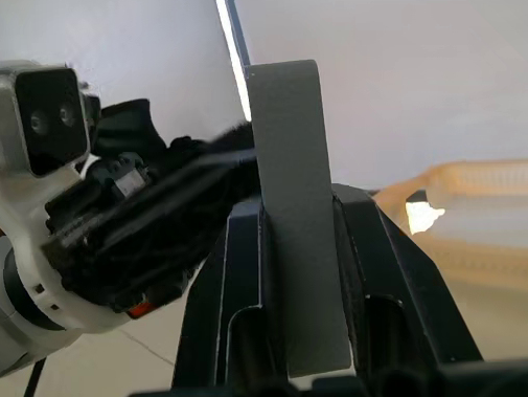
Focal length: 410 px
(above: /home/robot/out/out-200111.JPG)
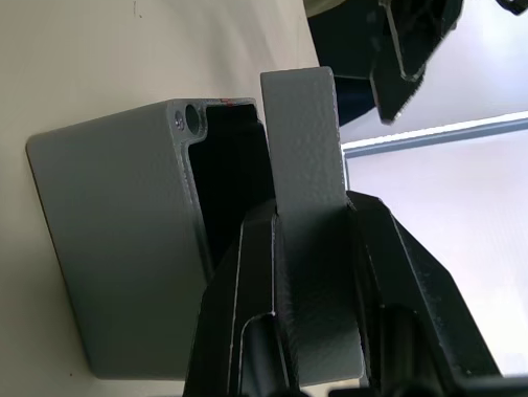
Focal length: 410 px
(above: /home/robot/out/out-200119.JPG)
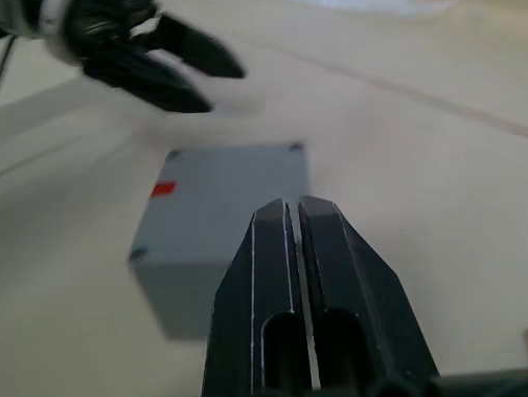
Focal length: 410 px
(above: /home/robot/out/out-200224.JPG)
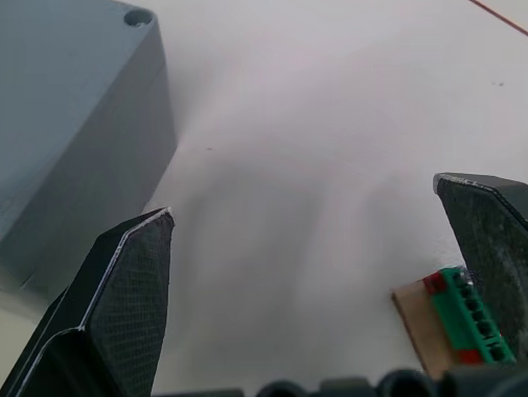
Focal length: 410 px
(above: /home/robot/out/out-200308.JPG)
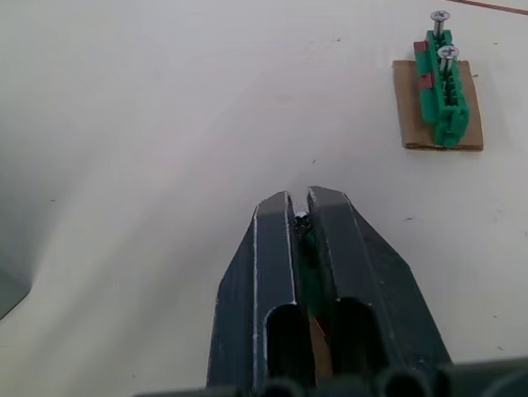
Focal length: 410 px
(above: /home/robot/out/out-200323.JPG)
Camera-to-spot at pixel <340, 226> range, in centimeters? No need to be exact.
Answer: Approximately 8 centimeters
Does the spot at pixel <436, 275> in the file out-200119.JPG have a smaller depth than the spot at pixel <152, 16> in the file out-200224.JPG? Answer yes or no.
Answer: Yes
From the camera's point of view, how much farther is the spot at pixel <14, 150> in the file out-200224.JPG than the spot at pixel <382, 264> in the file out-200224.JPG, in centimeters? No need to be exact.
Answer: Approximately 23 centimeters
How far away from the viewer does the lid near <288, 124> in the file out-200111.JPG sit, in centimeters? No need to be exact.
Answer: Approximately 9 centimeters
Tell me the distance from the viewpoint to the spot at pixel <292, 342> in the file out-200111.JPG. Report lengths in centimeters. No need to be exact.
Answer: Approximately 9 centimeters
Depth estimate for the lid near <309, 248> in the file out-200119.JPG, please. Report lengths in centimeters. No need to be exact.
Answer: Approximately 9 centimeters
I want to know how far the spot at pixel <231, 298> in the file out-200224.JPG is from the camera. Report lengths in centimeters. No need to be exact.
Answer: Approximately 7 centimeters
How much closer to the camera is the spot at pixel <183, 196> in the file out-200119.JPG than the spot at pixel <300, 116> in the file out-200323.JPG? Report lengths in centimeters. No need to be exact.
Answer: 6 centimeters
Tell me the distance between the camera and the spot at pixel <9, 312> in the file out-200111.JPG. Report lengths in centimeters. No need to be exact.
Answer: Approximately 18 centimeters
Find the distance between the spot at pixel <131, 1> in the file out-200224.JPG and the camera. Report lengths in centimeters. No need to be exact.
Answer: Approximately 25 centimeters
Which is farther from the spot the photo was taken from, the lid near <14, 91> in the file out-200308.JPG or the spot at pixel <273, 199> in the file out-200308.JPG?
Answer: The spot at pixel <273, 199> in the file out-200308.JPG
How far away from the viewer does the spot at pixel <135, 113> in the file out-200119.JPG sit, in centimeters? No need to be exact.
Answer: Approximately 10 centimeters
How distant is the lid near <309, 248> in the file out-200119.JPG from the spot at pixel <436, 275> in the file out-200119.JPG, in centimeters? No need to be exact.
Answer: Approximately 3 centimeters
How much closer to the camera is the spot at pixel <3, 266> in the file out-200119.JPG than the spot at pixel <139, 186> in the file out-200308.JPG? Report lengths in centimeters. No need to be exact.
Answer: 3 centimeters
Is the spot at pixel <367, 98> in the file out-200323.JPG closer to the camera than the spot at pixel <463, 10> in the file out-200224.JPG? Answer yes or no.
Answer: Yes
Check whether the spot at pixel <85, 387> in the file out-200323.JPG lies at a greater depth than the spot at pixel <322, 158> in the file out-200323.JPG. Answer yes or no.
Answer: No
